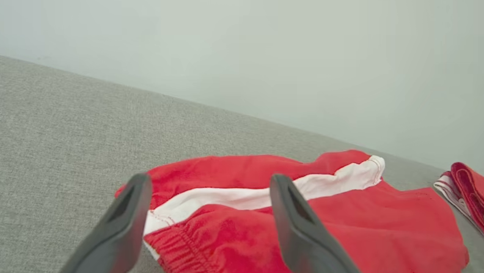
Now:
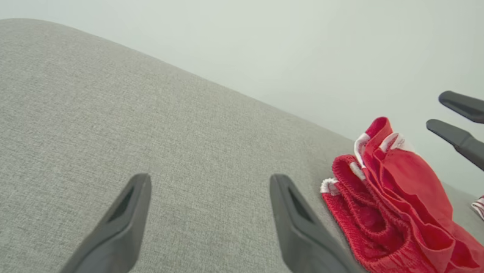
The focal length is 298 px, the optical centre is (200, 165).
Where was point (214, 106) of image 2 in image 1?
[103, 126]
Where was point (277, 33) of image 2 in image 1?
[189, 6]
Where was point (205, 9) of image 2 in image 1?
out of view
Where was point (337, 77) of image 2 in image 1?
[268, 52]
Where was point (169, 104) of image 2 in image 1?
[23, 141]
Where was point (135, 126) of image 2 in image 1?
out of view
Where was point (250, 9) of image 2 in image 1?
out of view
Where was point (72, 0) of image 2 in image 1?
out of view
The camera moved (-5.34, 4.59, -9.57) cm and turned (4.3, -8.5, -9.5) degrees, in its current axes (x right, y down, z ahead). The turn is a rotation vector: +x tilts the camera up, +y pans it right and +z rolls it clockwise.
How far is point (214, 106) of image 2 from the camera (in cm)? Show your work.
Same point in image 1: (103, 126)
Lens distortion: small
With the camera's turn undone = (103, 126) rotated by (-4.3, 8.5, 9.5) degrees = (156, 138)
Disparity in x = 156 - 214 = -58 px
Pixels from centre = 156 - 200 = -44 px
Depth = (focal length * move right - pixels from centre * move ahead) / disparity = (298 * (-5.34) - (-44) * (-9.57)) / (-58) = (-1591.32 - 421.08) / (-58) = -2012.4 / (-58) = 34.7 cm
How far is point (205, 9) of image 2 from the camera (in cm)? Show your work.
Same point in image 1: out of view, so can't triangulate
Estimated depth ~ 49.6 cm
